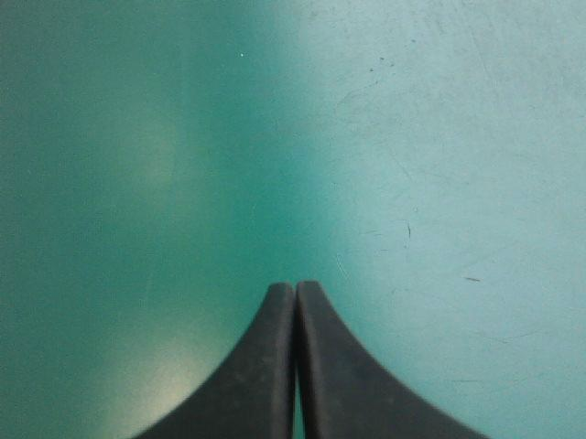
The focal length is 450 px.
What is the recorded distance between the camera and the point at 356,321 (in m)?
0.302

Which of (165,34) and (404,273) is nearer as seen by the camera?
(404,273)

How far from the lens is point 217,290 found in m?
0.327

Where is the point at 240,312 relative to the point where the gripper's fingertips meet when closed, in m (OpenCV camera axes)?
(-0.036, 0.050, 0.198)

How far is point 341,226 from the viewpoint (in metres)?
0.327

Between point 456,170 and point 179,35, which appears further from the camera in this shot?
point 179,35

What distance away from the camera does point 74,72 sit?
0.427 m

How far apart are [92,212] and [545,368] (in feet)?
1.114

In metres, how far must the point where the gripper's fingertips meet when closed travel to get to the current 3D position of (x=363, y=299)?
0.196

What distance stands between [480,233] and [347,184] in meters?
0.097

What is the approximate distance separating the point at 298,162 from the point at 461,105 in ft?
0.429

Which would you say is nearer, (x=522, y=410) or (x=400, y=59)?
(x=522, y=410)

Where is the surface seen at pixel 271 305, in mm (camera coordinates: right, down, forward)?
(-4, 24, 101)

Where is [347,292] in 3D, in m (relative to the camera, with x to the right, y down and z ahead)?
(0.040, 0.065, 0.310)

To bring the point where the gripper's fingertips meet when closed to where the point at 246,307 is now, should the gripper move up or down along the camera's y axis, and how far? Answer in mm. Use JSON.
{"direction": "down", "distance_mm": 47}

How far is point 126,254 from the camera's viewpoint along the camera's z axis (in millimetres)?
350

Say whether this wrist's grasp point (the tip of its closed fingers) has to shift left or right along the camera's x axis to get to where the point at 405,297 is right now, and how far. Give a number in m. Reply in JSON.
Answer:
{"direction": "right", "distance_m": 0.075}

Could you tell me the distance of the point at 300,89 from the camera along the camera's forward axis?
0.375 m

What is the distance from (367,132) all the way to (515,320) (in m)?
0.164

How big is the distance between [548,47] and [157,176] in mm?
321

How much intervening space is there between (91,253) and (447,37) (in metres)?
0.332

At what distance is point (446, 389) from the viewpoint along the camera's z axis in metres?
0.279

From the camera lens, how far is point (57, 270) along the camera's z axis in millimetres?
356

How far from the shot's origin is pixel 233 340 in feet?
1.024

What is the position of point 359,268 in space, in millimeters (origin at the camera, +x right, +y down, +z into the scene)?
(49, 50, 315)
